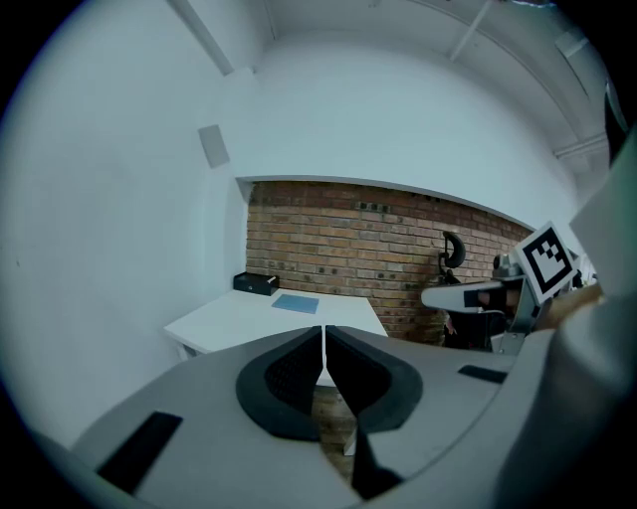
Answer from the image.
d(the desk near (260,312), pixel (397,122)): 1243 millimeters
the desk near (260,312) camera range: 614 millimeters
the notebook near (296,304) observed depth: 735 millimeters
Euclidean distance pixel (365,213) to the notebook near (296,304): 654 millimeters
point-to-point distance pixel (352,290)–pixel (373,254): 262 millimeters
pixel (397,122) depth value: 649 millimeters
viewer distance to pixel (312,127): 687 millimeters
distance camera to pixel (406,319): 901 millimeters
